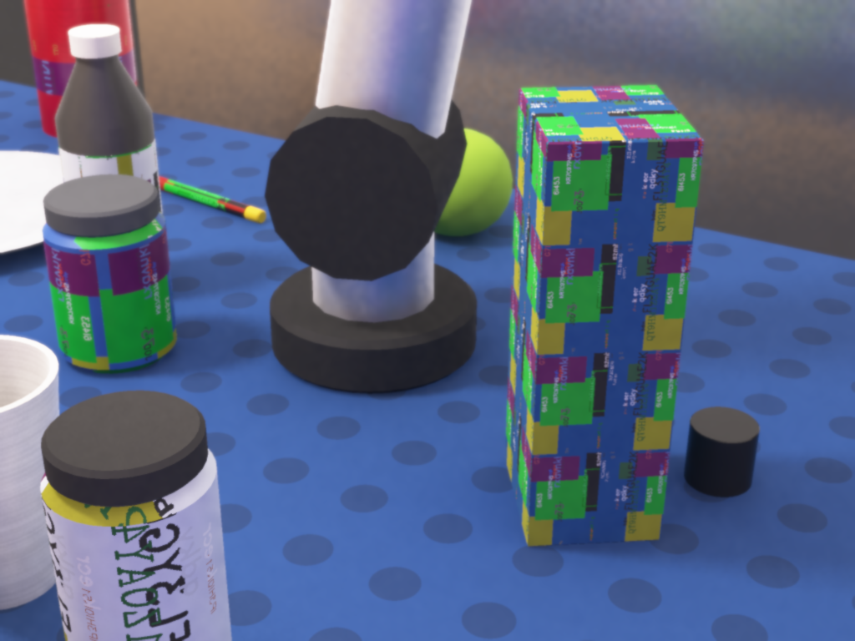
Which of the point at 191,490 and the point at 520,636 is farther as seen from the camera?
the point at 520,636

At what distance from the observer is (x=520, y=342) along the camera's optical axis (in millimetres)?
594

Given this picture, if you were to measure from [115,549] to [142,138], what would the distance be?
40.5 cm

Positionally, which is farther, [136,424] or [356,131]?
[356,131]

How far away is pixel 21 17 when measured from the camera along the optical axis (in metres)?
4.602

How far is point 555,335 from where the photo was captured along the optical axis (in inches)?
21.41

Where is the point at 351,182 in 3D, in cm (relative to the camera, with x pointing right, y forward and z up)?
(-4.0, 67.1, 7.4)

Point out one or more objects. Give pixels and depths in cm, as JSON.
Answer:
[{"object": "box", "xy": [597, 308], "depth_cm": 54.0}]

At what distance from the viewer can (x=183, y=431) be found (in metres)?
0.447

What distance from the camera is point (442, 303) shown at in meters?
0.748

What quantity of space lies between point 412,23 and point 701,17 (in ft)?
2.003

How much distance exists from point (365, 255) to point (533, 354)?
16.5 centimetres

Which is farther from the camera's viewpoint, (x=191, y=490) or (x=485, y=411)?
(x=485, y=411)

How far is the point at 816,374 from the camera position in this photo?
744 millimetres

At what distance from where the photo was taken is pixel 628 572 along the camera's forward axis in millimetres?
579

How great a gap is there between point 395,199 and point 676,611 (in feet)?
0.851

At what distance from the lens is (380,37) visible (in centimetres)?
64.8

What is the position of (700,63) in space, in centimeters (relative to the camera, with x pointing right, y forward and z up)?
(26.0, 119.6, 24.6)
